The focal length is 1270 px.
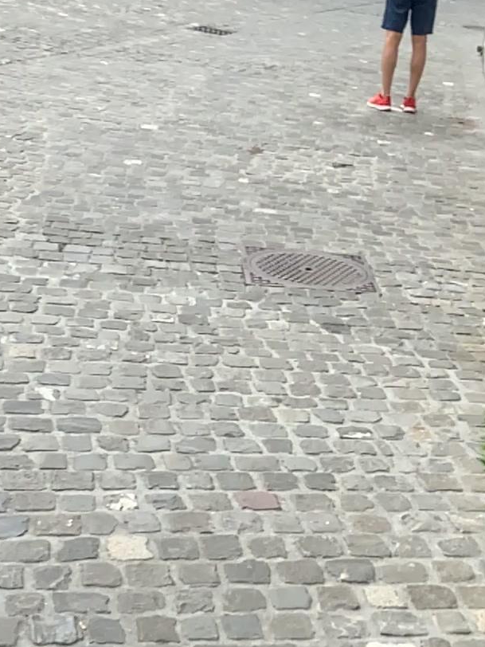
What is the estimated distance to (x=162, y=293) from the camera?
445cm

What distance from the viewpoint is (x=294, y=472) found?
3157 millimetres

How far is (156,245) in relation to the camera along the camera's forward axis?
196 inches

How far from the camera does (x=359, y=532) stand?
288cm

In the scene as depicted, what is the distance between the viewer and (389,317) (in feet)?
14.8

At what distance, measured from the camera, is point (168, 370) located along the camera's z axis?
12.3ft

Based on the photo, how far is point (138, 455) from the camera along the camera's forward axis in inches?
125
